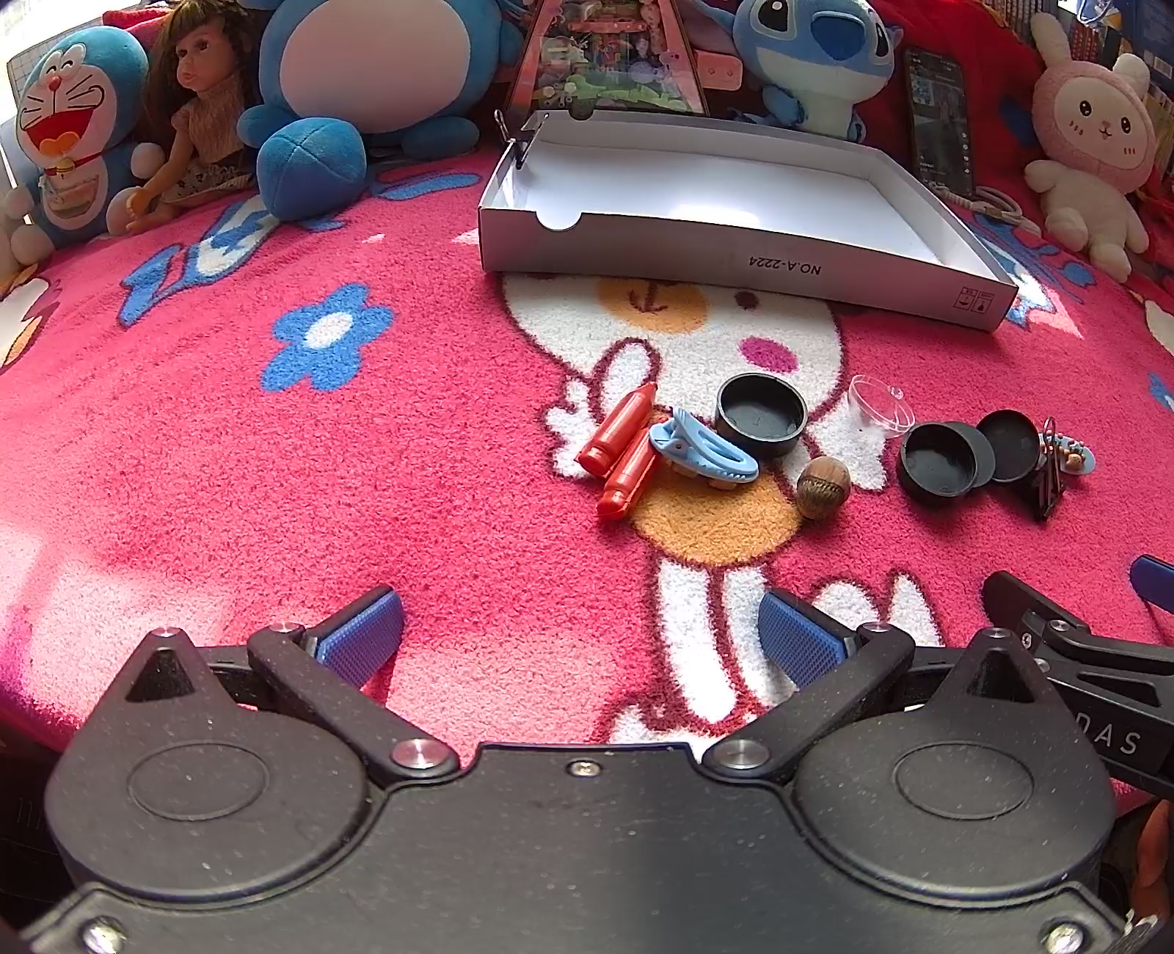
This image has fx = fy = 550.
Sweeping the doll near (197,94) closer to the black cup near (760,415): fingers go on which side of the doll, right or left, in the camera view?
Answer: Left
Which sideways nudge to the black cup is the risky one with the doll nearby, right or left from the camera's view?
Answer: Left
Would a camera move just long enough to touch the black cup be too short to touch the doll?
Answer: Yes
If a printer prints this photo starting from its top edge, which of the doll or the black cup gets printed first?
Answer: The doll
